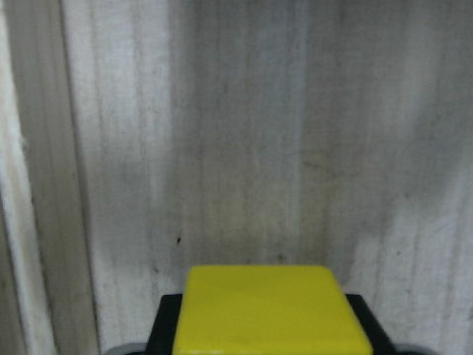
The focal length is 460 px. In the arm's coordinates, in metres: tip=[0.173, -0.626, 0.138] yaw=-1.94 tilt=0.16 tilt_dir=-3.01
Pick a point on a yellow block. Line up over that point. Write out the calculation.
Yellow block: pixel (271, 336)
Spot straight below the gripper: (255, 282)
Gap right in the picture ≈ 0.000 m
Gap up in the picture ≈ 0.009 m (measured parallel to the ground, though from here the point appears below the landing spot)
Picture right, in the arm's axes = (cos(yaw), sin(yaw)) = (cos(-1.94), sin(-1.94)) = (-0.361, -0.933)
Picture up, in the arm's axes = (-sin(yaw), cos(yaw)) = (0.933, -0.361)
Move = gap right · picture right + gap up · picture up = 0.000 · (-0.361, -0.933) + 0.009 · (0.933, -0.361) = (0.008, -0.003) m
Target = tip + move = (0.173, -0.626) + (0.008, -0.003) = (0.181, -0.629) m
Distance to move = √(0.008² + (-0.003)²) = 0.009 m
Lined up already (within 0.02 m)? 0.009 < 0.02, so yes
